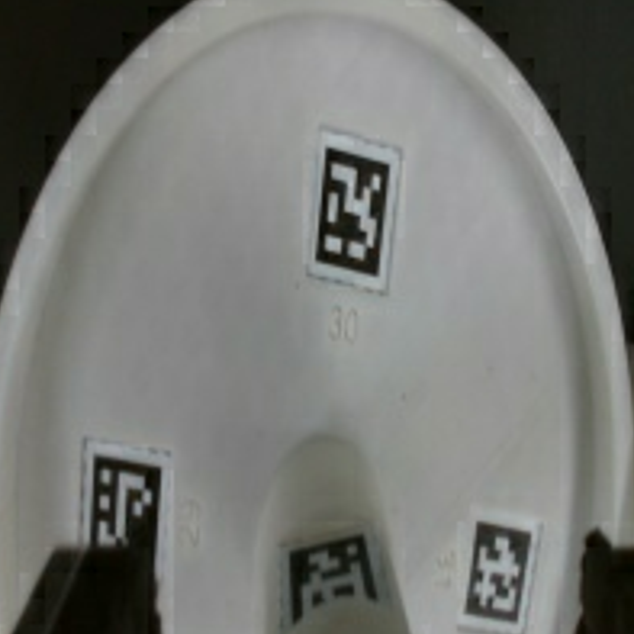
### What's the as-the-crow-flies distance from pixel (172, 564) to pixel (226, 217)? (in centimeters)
About 6.6cm.

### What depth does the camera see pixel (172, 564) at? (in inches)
About 6.5in.

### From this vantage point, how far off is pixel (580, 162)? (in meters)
About 0.163m.

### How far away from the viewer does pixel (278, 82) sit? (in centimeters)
About 14.8cm.

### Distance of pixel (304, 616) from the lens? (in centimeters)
About 11.5cm.

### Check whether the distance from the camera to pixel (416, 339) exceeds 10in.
No.

